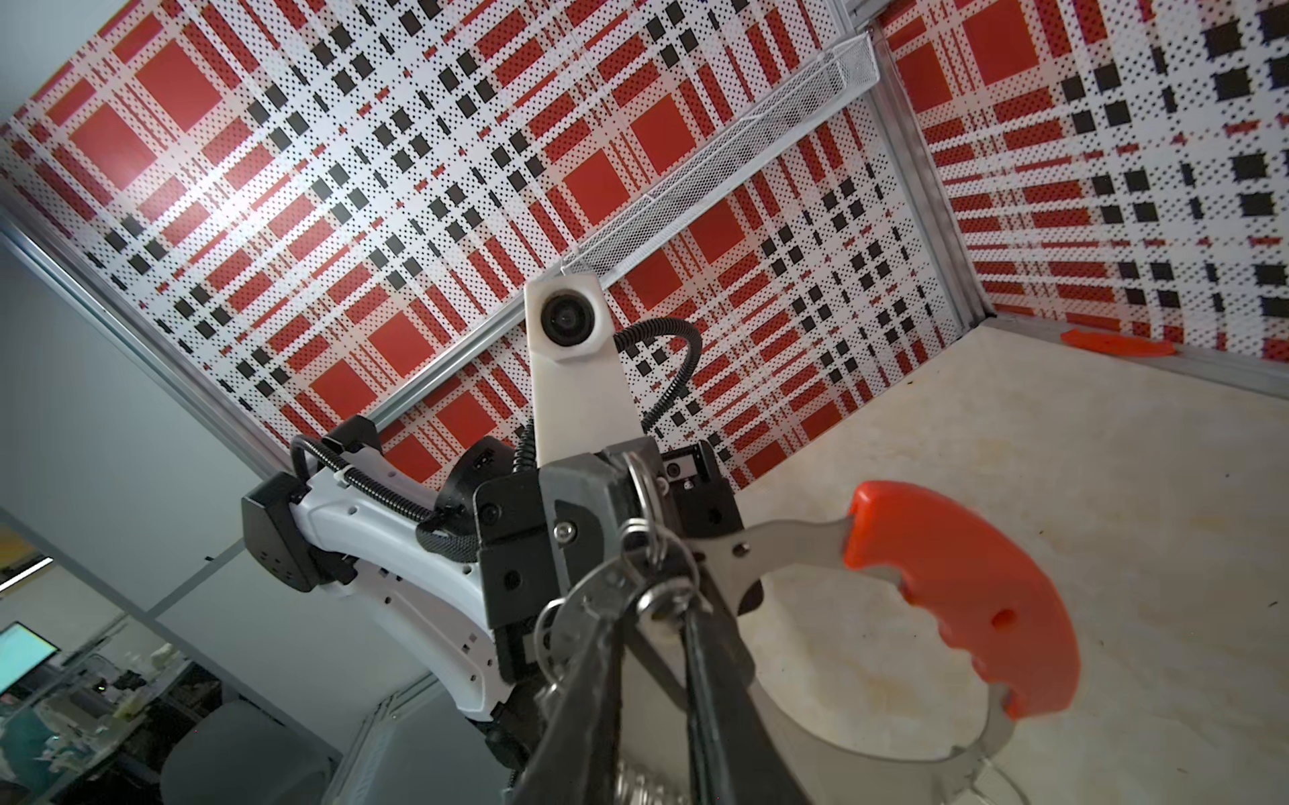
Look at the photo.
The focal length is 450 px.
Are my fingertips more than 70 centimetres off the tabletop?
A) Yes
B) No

B)

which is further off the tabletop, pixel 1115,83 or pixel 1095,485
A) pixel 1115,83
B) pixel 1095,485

A)

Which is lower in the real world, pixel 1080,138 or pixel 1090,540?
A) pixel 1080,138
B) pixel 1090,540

B)

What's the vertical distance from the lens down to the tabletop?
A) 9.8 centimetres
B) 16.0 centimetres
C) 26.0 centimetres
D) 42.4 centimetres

D)

